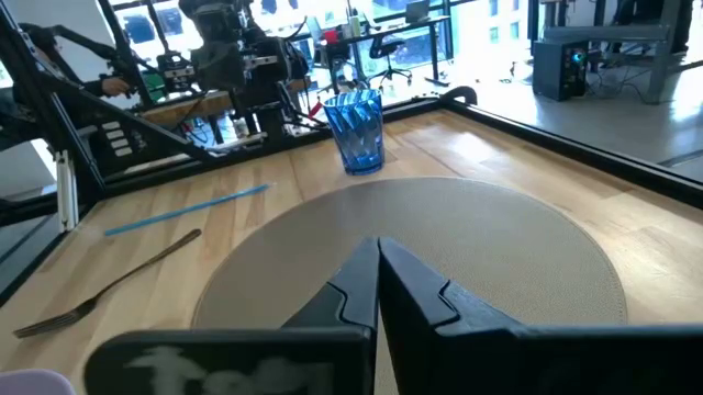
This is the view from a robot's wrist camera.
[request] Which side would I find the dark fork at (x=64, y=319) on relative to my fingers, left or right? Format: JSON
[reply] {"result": "left"}
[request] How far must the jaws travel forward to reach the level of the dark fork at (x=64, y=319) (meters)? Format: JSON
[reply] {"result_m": 0.199}
